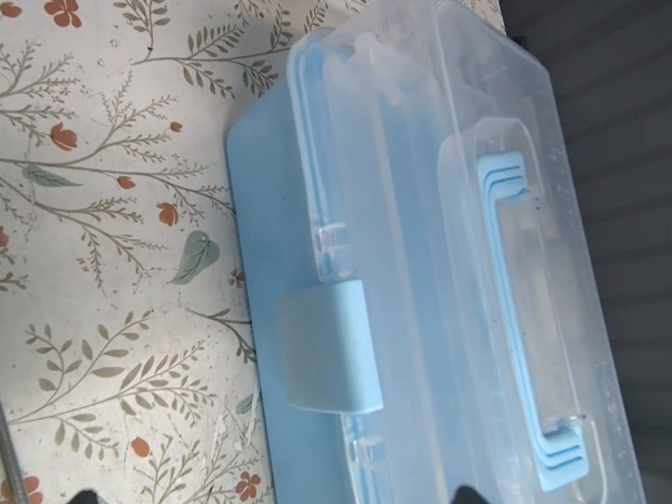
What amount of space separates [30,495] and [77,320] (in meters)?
0.064

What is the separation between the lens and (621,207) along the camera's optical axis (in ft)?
2.098

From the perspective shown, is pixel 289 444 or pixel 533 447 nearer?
pixel 533 447

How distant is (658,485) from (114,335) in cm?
76.4

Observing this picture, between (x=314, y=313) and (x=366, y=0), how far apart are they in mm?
321

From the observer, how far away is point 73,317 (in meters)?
0.160

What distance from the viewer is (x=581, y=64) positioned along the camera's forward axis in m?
0.660

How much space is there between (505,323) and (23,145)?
0.673 ft

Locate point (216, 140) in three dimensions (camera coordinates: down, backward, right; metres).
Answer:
(-0.060, -0.235, -0.070)

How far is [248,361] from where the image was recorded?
0.718 feet

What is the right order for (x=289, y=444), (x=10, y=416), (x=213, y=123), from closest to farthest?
(x=10, y=416) < (x=289, y=444) < (x=213, y=123)

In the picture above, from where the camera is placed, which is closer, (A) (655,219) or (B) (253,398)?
(B) (253,398)

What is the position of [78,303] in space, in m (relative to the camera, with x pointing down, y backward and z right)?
(0.021, -0.163, -0.111)

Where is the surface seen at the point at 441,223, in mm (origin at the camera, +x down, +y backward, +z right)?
(-9, -161, 37)

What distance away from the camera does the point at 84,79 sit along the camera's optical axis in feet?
0.608

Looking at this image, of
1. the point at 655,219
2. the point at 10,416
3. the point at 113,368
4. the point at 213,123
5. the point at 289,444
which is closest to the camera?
the point at 10,416

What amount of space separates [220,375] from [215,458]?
0.124 ft

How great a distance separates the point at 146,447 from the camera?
170 millimetres

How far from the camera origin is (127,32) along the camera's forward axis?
0.680 ft

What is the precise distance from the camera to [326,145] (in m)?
0.170

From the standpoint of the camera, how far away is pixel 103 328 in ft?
0.550

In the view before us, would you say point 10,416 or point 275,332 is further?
point 275,332

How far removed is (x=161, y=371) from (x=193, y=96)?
143 millimetres
